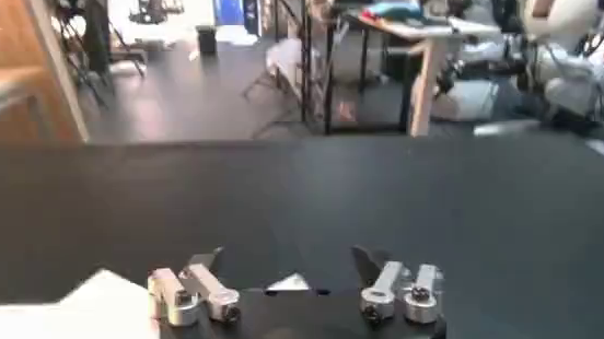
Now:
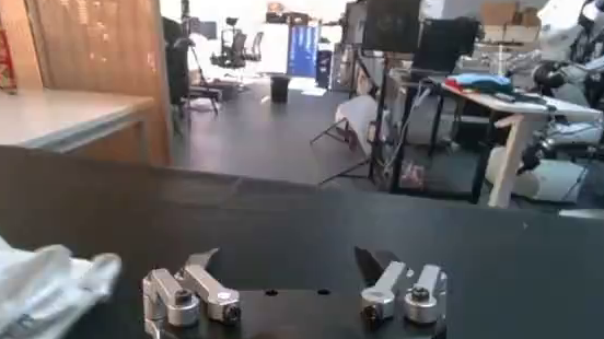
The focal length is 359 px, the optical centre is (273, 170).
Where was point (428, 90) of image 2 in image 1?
[347, 24]
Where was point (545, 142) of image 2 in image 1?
[456, 64]
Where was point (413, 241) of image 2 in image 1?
[293, 182]
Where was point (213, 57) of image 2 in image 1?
[131, 14]
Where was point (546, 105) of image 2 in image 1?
[451, 27]
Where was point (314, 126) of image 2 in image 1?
[246, 76]
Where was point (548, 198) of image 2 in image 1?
[468, 118]
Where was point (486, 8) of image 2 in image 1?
out of view
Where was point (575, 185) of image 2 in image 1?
[487, 101]
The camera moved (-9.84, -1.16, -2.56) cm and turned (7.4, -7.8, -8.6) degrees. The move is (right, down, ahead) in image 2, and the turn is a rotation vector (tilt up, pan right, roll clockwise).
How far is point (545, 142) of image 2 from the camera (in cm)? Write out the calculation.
Same point in image 1: (456, 64)
Lens distortion: small
Corrected for the turn = (456, 64) rotated by (-7.4, 7.8, 8.6) degrees = (528, 140)
Parallax in x = 528 − 545 = -17 px
Pixels from centre = 528 − 273 = 255 px
Depth = (focal length × move right − pixels from centre × move ahead) ÷ parallax = (359 × (-9.84) − 255 × (-2.56)) ÷ (-17) = (-3532.56 − (-652.8)) ÷ (-17) = -2879.76 ÷ (-17) = 169.4 cm
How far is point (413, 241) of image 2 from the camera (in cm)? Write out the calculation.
Same point in image 1: (293, 182)
Lens distortion: small
Corrected for the turn = (293, 182) rotated by (-7.4, 7.8, 8.6) degrees = (338, 236)
Parallax in x = 338 − 413 = -75 px
Pixels from centre = 338 − 273 = 65 px
Depth = (focal length × move right − pixels from centre × move ahead) ÷ parallax = (359 × (-9.84) − 65 × (-2.56)) ÷ (-75) = (-3532.56 − (-166.4)) ÷ (-75) = -3366.16 ÷ (-75) = 44.9 cm
